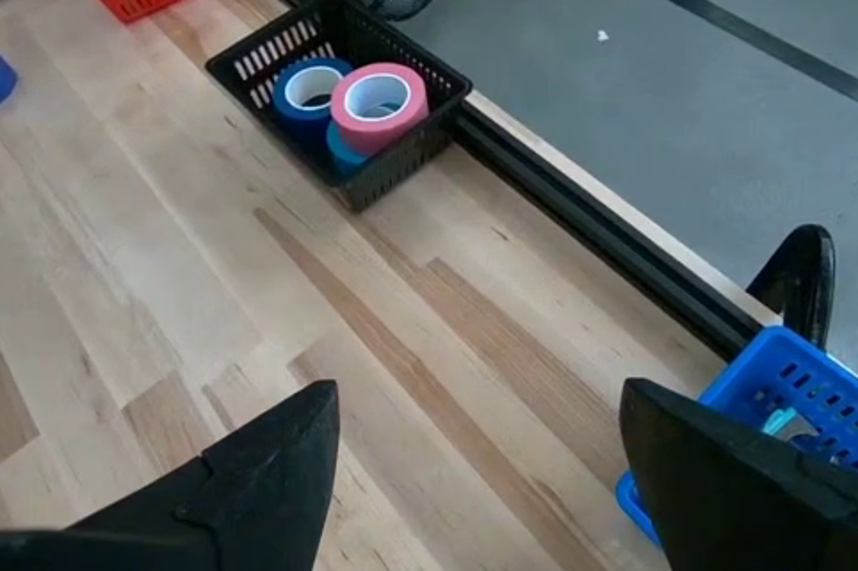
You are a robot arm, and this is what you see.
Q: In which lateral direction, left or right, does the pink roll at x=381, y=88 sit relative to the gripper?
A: left
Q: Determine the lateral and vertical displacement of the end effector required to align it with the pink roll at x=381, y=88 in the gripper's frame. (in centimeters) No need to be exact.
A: It's 5 centimeters to the left and 5 centimeters up.
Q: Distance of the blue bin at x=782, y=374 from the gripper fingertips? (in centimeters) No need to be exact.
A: Around 22 centimeters, I'd say.
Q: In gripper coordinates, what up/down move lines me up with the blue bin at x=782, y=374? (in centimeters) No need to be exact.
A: The up/down offset of the blue bin at x=782, y=374 from the tool axis, in the gripper's frame, is 7 centimeters down.
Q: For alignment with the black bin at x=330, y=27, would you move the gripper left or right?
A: Left!
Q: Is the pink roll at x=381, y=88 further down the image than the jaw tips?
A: No.
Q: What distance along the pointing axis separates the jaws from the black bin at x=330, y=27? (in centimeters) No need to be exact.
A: Roughly 38 centimeters.
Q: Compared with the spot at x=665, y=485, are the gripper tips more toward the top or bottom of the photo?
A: The gripper tips are nearer the top of the photo than the spot at x=665, y=485.
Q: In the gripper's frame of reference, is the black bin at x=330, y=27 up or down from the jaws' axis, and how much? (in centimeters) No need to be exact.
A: The TCP, moving up or down in the end effector's frame to center on the black bin at x=330, y=27, needs to go 10 centimeters up.
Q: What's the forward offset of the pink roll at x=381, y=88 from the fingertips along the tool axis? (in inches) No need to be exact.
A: Still 12 inches.
